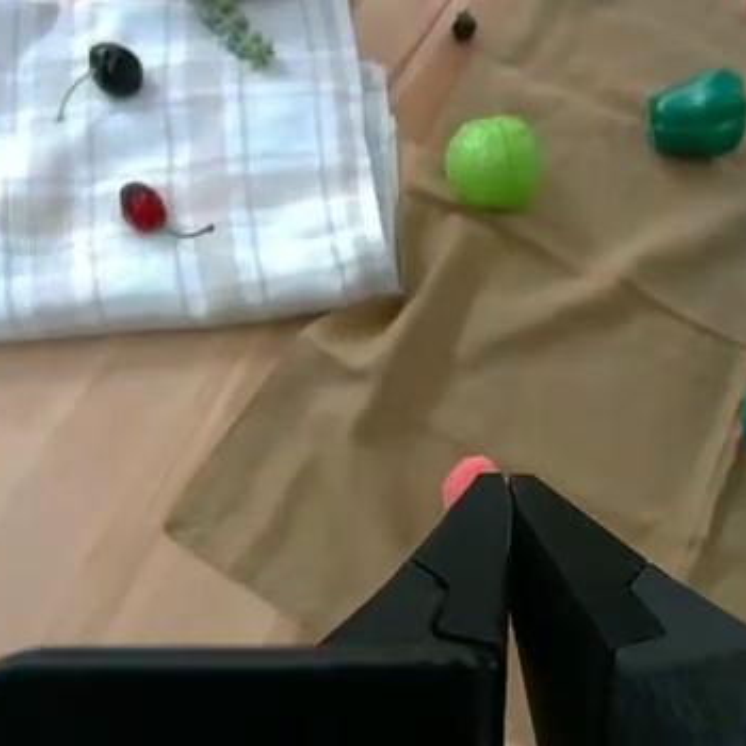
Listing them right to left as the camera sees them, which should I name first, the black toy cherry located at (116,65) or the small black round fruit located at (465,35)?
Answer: The small black round fruit.
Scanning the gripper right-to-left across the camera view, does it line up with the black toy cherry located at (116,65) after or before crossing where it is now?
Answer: After.
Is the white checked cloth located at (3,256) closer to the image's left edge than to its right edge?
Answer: Yes.
